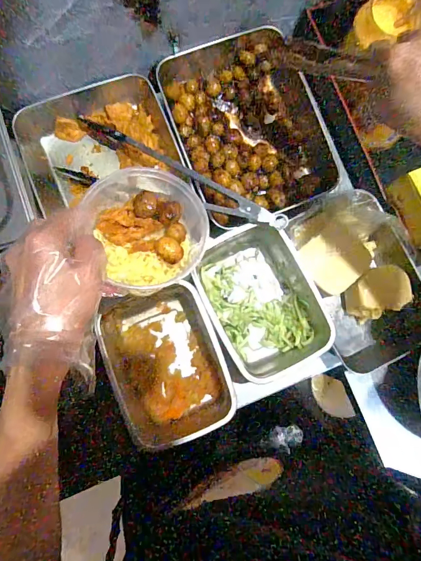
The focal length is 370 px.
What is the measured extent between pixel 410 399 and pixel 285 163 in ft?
1.198

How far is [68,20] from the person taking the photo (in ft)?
1.265

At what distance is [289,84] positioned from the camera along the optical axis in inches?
21.14

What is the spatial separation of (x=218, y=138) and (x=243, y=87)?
92 mm

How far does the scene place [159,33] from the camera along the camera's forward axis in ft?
1.468

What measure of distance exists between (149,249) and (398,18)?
42.9cm

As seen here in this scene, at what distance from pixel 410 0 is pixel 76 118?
0.450m

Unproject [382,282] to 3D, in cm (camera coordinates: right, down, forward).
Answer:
(23.8, 0.3, 50.8)

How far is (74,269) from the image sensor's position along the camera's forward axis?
0.266 m

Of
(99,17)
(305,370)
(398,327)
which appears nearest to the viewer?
(99,17)

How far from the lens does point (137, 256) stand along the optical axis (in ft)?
1.189

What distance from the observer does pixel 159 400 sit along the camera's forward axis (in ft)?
1.602

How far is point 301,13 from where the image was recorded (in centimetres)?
48.6

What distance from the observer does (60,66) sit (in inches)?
17.05

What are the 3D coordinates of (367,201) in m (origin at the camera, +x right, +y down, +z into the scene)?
(0.214, -0.107, 0.500)

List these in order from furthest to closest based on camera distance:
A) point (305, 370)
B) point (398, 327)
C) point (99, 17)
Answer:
point (305, 370)
point (398, 327)
point (99, 17)

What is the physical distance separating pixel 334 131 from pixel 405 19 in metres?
0.149

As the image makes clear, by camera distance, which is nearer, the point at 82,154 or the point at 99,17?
the point at 99,17

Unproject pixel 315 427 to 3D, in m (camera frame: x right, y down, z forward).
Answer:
(0.128, 0.179, 0.446)

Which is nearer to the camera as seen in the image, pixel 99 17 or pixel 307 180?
pixel 99 17

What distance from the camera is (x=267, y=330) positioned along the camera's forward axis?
517 mm

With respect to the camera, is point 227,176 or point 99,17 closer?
point 99,17

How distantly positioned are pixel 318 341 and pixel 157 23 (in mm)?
437
